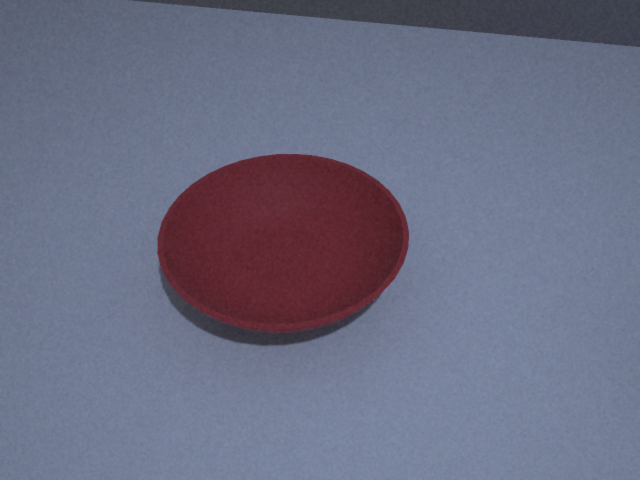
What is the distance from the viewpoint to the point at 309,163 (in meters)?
0.318

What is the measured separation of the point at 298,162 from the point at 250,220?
0.147ft

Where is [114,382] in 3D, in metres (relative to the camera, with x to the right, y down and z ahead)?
(-0.095, 0.066, 0.248)

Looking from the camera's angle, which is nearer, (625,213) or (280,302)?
(280,302)

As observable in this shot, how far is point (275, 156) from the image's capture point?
0.318 metres

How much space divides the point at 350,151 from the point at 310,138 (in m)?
0.033

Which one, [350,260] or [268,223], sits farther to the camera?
[268,223]

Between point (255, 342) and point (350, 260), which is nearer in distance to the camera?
point (255, 342)

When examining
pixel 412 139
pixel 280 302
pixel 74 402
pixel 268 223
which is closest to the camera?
pixel 74 402

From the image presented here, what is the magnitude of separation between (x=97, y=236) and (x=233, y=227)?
82 mm

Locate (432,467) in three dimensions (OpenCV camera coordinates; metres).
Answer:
(0.046, 0.094, 0.220)

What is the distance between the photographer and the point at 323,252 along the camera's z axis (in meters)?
0.301

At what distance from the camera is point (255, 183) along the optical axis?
0.319 m

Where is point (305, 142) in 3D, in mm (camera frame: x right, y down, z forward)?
(-10, -70, 385)

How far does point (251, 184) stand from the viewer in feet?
1.045

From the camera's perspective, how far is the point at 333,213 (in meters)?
0.315

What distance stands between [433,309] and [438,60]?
0.281 meters

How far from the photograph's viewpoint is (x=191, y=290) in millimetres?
260

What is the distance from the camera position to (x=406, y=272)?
29.6 centimetres

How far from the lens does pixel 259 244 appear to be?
1.004ft

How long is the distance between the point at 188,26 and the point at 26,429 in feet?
1.360

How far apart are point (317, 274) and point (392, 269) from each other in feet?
0.163

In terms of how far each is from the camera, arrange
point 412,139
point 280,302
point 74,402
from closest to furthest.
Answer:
point 74,402 → point 280,302 → point 412,139
